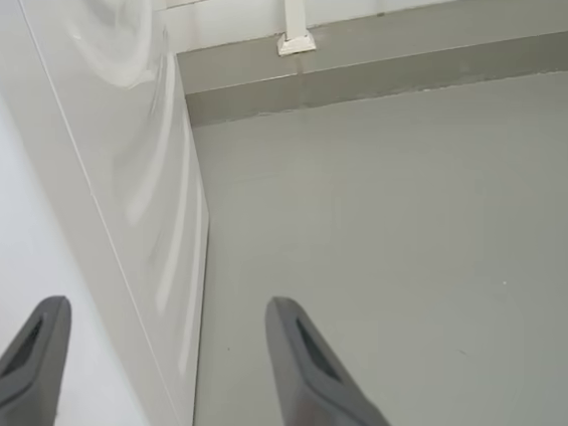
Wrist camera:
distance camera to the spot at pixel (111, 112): 0.294 m
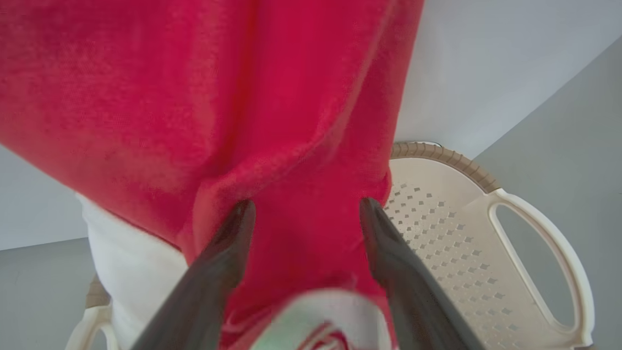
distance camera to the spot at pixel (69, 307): 0.261 m
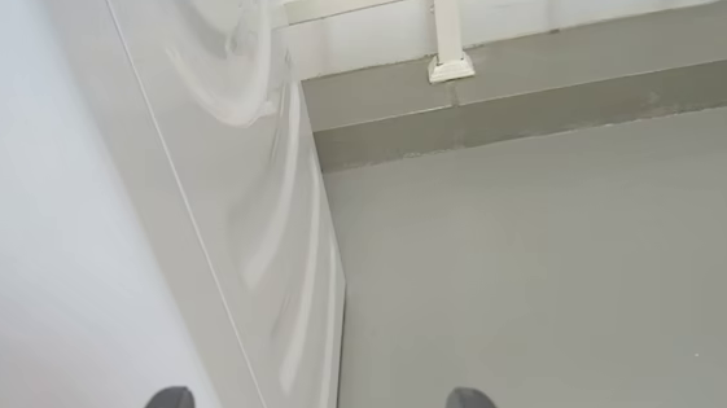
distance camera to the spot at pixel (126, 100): 0.240 m
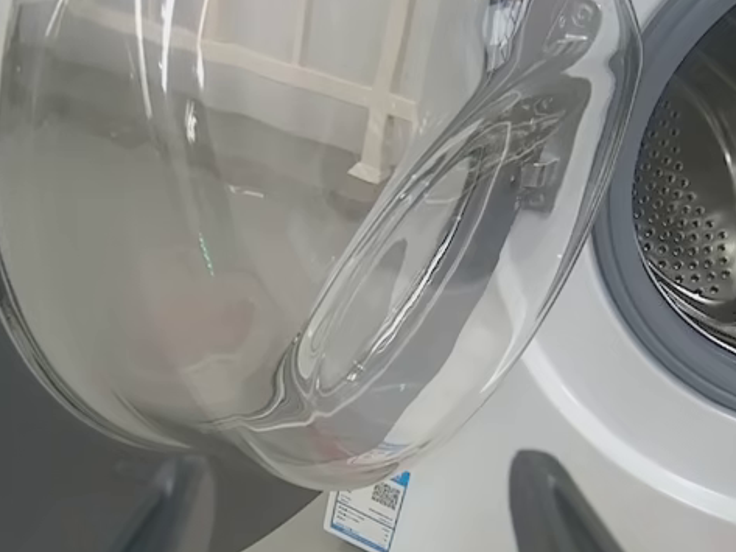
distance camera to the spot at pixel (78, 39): 0.198 m
